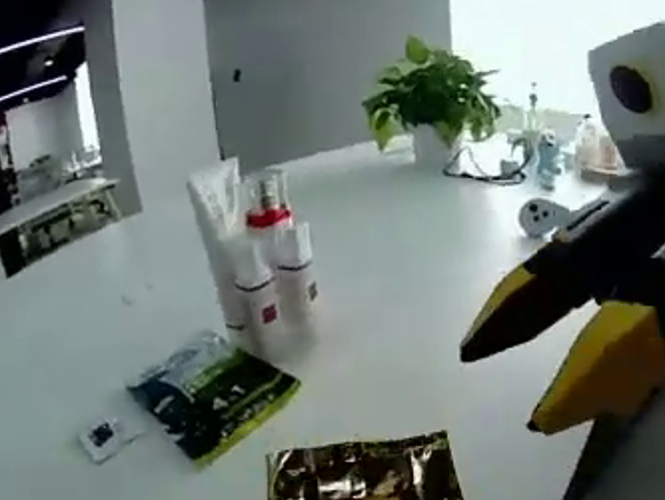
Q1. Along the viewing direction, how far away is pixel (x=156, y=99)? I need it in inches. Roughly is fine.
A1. Depth: 100in.

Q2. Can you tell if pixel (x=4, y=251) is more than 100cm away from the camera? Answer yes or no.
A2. Yes

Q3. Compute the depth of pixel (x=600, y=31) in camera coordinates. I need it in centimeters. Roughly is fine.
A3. 174cm or so.

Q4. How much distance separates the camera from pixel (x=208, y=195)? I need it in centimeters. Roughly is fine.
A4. Estimated at 35cm.

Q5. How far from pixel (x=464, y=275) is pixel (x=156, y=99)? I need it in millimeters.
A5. About 2656mm, straight-line.

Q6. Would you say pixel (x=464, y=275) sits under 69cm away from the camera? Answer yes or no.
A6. Yes

